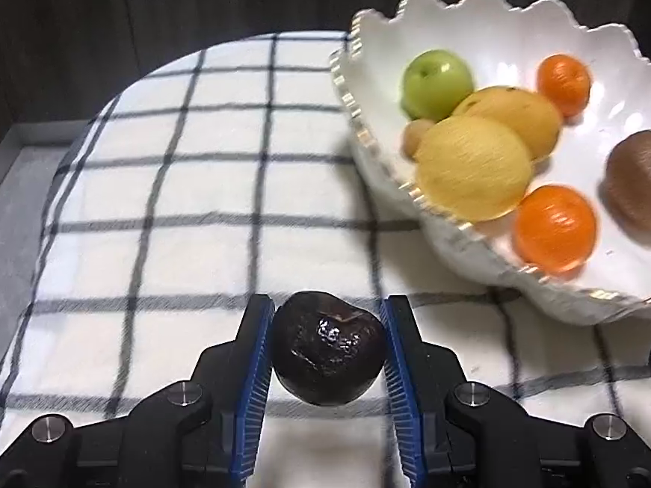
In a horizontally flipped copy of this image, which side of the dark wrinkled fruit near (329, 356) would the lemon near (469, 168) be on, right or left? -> Left
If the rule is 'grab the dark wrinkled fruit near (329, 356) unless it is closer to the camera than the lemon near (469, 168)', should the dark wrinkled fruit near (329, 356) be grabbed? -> No
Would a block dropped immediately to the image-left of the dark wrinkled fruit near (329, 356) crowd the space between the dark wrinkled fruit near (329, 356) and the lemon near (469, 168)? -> No
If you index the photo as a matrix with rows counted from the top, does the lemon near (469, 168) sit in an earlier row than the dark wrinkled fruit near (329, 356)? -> Yes
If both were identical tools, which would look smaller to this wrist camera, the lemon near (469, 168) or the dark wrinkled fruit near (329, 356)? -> The lemon
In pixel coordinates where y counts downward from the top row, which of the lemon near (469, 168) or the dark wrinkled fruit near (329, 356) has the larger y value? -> The dark wrinkled fruit
